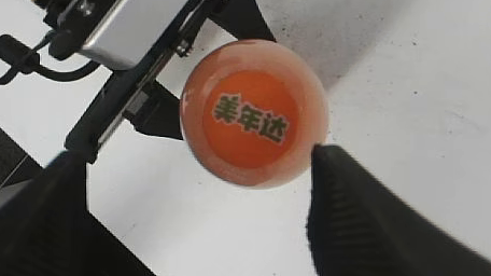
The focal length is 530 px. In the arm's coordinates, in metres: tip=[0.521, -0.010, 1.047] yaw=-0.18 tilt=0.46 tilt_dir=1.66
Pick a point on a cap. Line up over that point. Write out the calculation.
Cap: at (256, 112)
Going straight down, the gripper lands at: (213, 166)
Gap right in the picture: about 0.012 m
Gap up in the picture: about 0.015 m
Picture right, in the arm's axes = (cos(yaw), sin(yaw)) = (cos(-0.18), sin(-0.18)) = (0.984, -0.179)
Picture up, in the arm's axes = (-sin(yaw), cos(yaw)) = (0.179, 0.984)
Move = gap right * picture right + gap up * picture up = 0.012 * (0.984, -0.179) + 0.015 * (0.179, 0.984) = (0.014, 0.013) m
New position = tip + move = (0.521, -0.010) + (0.014, 0.013) = (0.535, 0.003) m
Distance to move = sqrt(0.014^2 + 0.013^2) = 0.019 m
Lined up before moving (within 0.02 m)? 0.019 < 0.02, so yes
